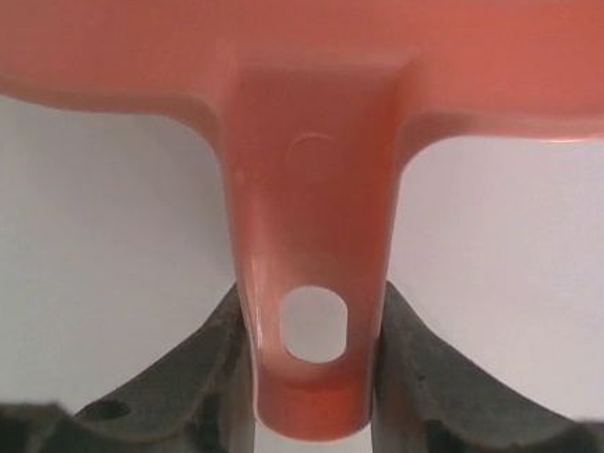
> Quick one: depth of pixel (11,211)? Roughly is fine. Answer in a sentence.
Pixel (11,211) lies at roughly 14 cm from the camera.
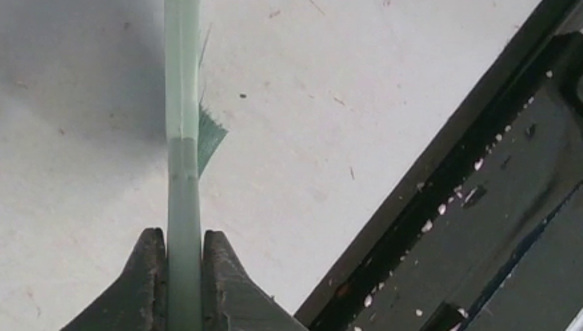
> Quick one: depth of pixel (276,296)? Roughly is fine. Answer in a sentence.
Pixel (276,296) lies at roughly 32 cm from the camera.
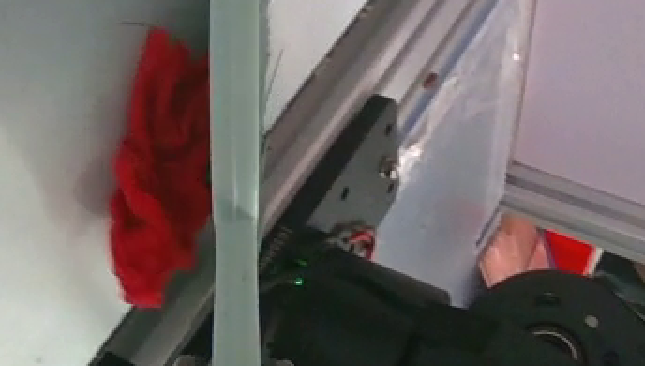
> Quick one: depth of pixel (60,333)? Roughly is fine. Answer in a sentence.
Pixel (60,333) lies at roughly 22 cm from the camera.
